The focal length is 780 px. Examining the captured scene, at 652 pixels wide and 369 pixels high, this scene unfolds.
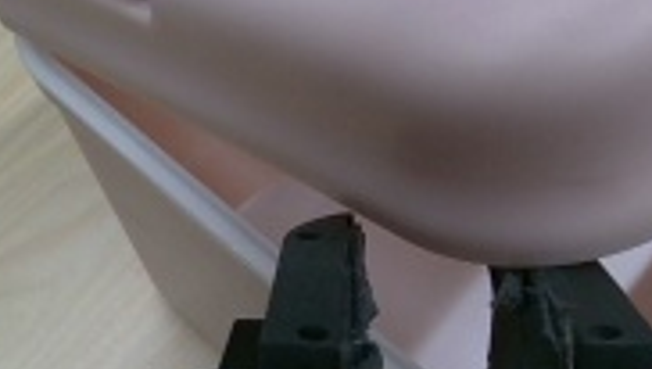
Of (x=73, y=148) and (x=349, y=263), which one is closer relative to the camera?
(x=349, y=263)

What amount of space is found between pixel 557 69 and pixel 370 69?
0.067ft

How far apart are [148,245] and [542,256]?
0.506ft

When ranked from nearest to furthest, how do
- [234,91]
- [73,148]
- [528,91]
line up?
[528,91] → [234,91] → [73,148]

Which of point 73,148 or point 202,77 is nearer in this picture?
point 202,77

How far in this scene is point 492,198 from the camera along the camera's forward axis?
0.286 ft

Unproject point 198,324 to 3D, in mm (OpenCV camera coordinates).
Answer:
(-42, 47, 260)

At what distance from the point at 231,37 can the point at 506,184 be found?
0.167 feet

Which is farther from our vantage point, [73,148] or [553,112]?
[73,148]

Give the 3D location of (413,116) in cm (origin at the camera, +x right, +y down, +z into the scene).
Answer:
(1.0, -0.7, 8.6)

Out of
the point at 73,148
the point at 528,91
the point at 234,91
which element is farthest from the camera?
the point at 73,148

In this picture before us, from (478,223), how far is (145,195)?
0.339 ft

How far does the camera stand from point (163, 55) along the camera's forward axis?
131mm

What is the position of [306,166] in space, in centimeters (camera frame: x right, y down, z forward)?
(-0.2, -0.2, 10.6)

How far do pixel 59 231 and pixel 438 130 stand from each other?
24.4 centimetres

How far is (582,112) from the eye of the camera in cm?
9.3

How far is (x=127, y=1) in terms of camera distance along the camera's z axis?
13.5 centimetres

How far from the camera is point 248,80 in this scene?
0.104m

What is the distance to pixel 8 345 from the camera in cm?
27.5

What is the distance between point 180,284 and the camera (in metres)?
0.229

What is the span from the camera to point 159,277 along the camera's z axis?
0.837ft

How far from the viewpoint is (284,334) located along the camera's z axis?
7.8 cm

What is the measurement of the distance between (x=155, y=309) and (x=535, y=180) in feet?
0.714
